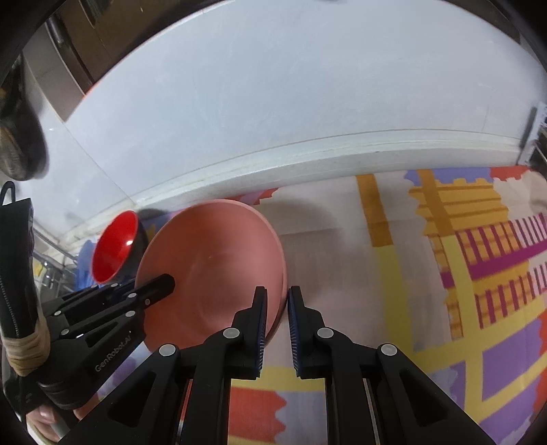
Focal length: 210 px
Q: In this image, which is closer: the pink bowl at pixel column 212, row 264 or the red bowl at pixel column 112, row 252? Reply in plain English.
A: It looks like the pink bowl is nearer.
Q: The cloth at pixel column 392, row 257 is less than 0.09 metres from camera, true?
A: no
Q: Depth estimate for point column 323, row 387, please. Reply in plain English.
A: It's roughly 0.148 metres from the lens.
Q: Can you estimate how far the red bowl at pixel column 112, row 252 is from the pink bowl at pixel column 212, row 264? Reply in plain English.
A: 0.238 metres
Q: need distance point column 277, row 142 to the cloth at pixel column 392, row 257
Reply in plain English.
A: Just about 0.179 metres.
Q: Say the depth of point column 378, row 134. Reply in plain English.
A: 0.209 metres, roughly.
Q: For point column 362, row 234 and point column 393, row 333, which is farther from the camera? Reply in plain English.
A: My answer is point column 362, row 234.
